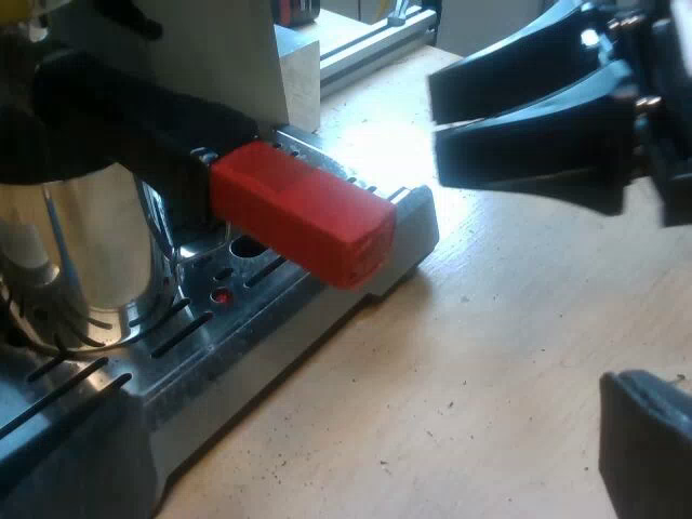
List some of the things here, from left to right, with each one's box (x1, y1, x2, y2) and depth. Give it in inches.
- silver espresso machine: [0, 0, 438, 518], 12.2 in
- stainless steel cup: [0, 164, 176, 351], 10.9 in

